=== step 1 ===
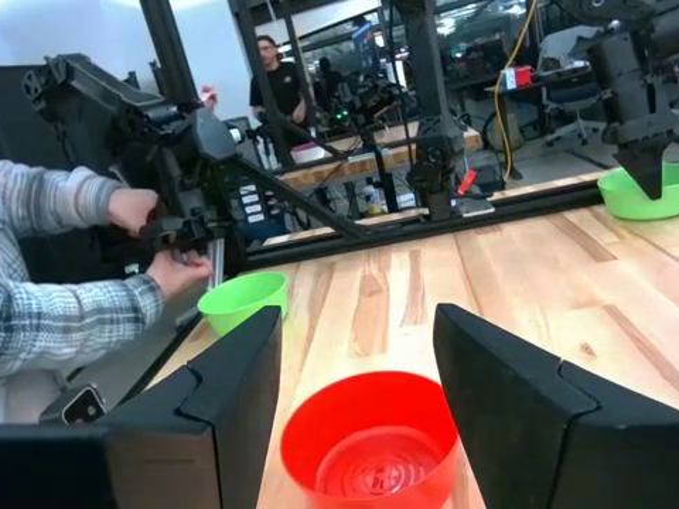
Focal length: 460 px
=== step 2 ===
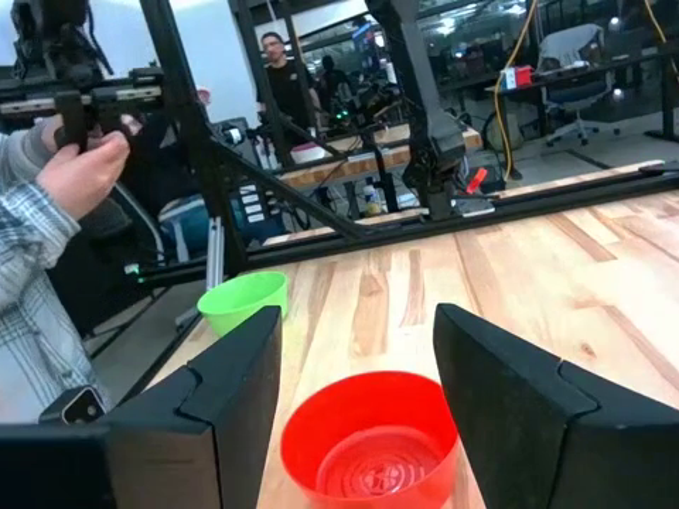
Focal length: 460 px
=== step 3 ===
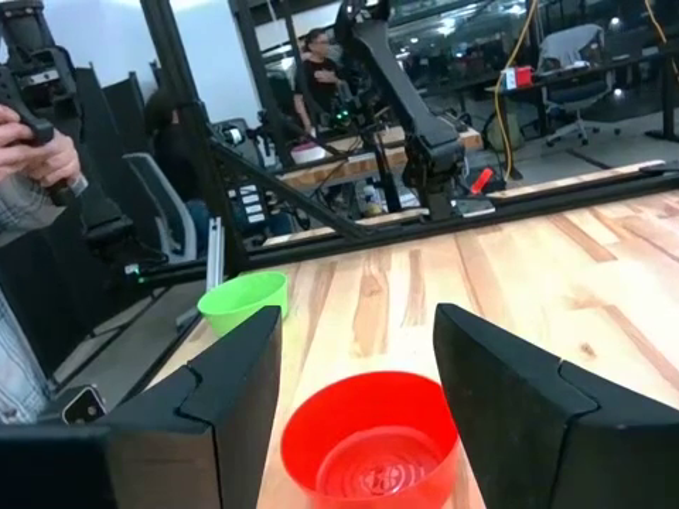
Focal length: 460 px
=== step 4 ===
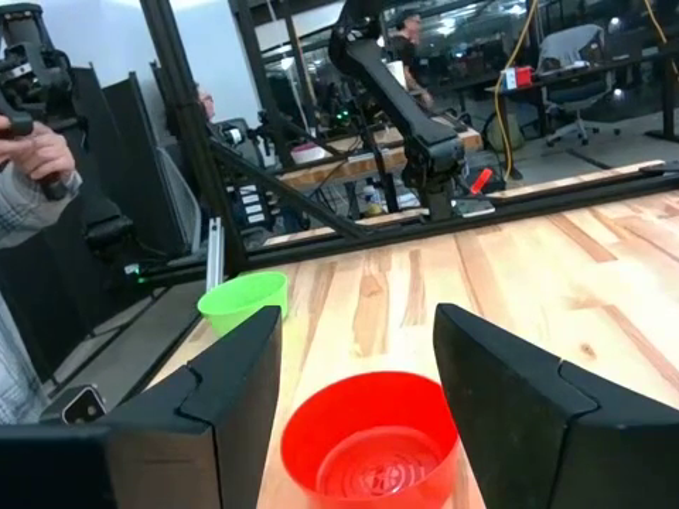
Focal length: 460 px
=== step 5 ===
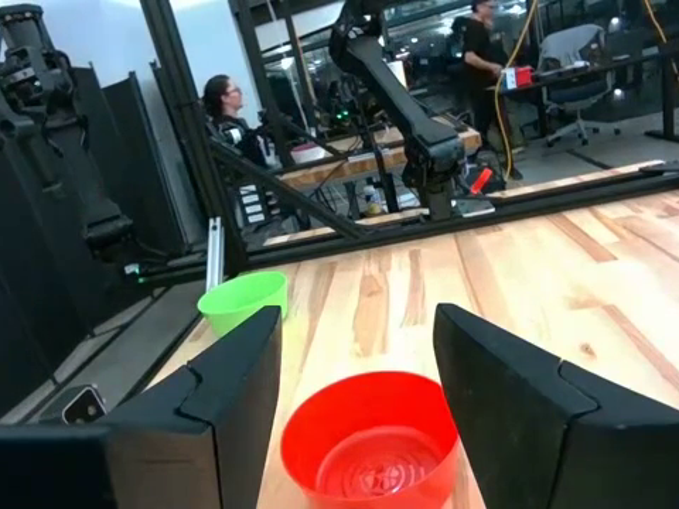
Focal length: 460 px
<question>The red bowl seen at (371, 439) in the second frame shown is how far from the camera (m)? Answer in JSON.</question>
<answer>{"estimate_m": 0.35}</answer>
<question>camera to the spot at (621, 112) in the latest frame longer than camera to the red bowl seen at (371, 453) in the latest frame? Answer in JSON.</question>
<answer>{"estimate": true}</answer>
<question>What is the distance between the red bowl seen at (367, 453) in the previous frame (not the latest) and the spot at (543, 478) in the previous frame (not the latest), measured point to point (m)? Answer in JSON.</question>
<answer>{"estimate_m": 0.30}</answer>
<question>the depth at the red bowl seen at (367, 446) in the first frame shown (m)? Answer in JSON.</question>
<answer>{"estimate_m": 0.35}</answer>
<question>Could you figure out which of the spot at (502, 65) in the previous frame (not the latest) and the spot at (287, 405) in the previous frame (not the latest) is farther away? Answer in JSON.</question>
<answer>{"estimate": "spot at (502, 65) in the previous frame (not the latest)"}</answer>
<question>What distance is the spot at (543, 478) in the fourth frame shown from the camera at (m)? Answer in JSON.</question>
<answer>{"estimate_m": 0.07}</answer>
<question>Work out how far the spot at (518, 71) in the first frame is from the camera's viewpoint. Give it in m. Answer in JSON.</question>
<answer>{"estimate_m": 4.64}</answer>
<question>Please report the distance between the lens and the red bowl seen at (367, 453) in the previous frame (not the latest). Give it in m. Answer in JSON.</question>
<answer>{"estimate_m": 0.34}</answer>
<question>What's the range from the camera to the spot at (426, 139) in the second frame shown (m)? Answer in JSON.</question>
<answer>{"estimate_m": 0.71}</answer>
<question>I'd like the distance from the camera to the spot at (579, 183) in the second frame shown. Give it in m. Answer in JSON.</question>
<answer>{"estimate_m": 0.79}</answer>
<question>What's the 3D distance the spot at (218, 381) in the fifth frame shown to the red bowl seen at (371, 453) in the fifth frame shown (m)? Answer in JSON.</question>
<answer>{"estimate_m": 0.30}</answer>
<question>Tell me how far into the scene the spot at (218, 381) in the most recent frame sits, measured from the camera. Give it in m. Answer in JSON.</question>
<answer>{"estimate_m": 0.07}</answer>
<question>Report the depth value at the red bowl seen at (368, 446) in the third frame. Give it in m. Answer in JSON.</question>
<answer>{"estimate_m": 0.35}</answer>
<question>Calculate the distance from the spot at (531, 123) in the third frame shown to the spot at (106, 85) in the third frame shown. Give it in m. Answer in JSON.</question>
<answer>{"estimate_m": 4.16}</answer>
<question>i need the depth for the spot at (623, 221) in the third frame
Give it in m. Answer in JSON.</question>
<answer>{"estimate_m": 0.63}</answer>
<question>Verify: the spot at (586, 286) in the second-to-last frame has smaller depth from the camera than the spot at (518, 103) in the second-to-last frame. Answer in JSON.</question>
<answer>{"estimate": true}</answer>
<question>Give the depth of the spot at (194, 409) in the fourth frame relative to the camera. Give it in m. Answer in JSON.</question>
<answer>{"estimate_m": 0.06}</answer>
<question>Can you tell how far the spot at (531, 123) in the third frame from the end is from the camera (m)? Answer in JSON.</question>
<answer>{"estimate_m": 4.97}</answer>
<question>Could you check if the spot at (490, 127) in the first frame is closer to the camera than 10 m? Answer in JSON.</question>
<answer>{"estimate": true}</answer>
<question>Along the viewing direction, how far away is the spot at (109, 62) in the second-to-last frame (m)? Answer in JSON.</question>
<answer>{"estimate_m": 3.80}</answer>
